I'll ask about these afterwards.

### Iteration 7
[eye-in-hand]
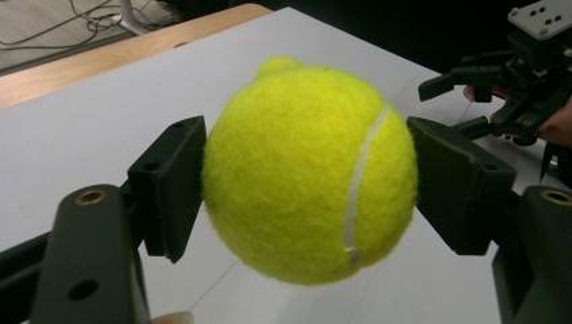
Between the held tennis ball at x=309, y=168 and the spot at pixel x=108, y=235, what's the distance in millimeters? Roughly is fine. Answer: Best guess: 47 mm.

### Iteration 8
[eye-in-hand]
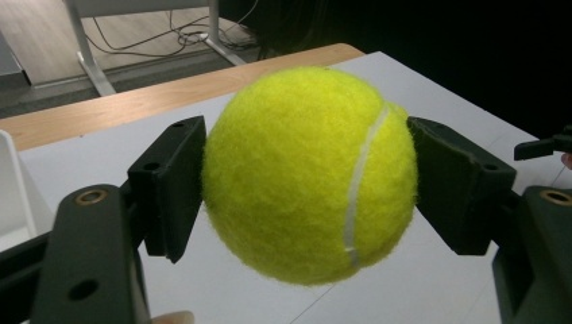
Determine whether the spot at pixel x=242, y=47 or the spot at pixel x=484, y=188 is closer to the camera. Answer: The spot at pixel x=484, y=188, I think.
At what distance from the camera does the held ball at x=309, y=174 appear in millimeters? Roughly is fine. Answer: The camera is 75 mm from the held ball at x=309, y=174.
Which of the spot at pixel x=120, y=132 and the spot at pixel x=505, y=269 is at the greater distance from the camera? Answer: The spot at pixel x=120, y=132 is farther.

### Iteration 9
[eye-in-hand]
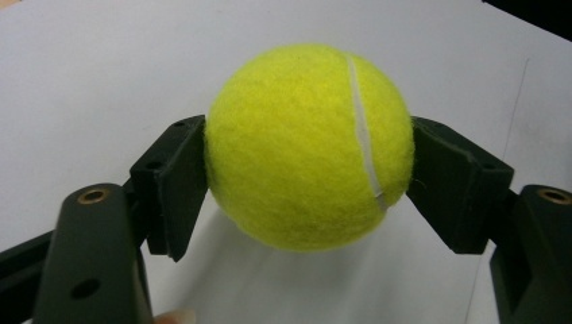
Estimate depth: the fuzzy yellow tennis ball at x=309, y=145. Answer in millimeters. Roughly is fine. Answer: I'd estimate 79 mm.
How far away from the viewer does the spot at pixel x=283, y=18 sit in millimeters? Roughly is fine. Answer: The depth is 216 mm.

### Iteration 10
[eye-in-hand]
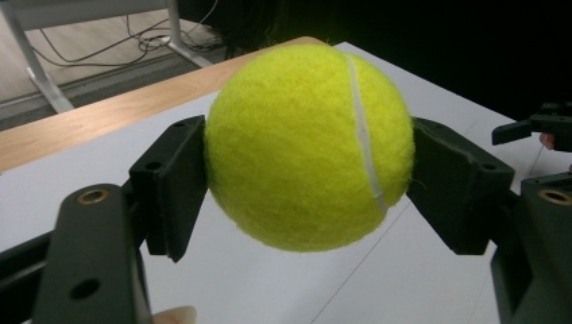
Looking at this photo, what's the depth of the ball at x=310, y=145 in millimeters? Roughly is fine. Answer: That's 79 mm.
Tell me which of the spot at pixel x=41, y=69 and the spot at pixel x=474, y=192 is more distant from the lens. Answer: The spot at pixel x=41, y=69, by depth.
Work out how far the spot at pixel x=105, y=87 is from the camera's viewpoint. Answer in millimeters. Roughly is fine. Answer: Estimated at 1592 mm.
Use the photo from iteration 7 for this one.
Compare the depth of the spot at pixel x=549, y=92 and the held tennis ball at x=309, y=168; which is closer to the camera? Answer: The closer one is the held tennis ball at x=309, y=168.
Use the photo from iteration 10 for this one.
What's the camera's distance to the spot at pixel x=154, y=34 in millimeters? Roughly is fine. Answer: It's about 2136 mm away.
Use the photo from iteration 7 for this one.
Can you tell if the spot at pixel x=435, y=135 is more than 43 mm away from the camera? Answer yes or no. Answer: Yes
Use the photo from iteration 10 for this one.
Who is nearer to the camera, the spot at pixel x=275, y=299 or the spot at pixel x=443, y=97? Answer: That would be the spot at pixel x=275, y=299.
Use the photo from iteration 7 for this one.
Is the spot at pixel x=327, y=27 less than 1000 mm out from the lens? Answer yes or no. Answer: Yes
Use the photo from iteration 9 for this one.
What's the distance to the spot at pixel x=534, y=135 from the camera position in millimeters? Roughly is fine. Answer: The spot at pixel x=534, y=135 sits about 199 mm away.
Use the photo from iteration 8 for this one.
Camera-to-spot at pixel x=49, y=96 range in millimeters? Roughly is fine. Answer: It's about 1420 mm away.
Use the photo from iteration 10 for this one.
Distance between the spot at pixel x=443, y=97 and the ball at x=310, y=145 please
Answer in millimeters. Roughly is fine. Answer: That's roughly 522 mm.
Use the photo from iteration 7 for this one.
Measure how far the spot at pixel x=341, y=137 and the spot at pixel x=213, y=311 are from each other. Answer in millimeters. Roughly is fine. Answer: approx 181 mm
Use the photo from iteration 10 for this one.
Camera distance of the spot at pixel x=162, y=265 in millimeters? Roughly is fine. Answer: I'd estimate 240 mm.
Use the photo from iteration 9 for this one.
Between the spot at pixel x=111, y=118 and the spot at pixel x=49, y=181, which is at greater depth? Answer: I think the spot at pixel x=111, y=118.
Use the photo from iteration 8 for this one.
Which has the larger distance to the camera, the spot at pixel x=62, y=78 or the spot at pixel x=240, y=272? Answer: The spot at pixel x=62, y=78 is the more distant one.
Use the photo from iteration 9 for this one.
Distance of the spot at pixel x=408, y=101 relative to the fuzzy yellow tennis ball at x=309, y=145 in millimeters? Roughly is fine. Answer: I get 141 mm.
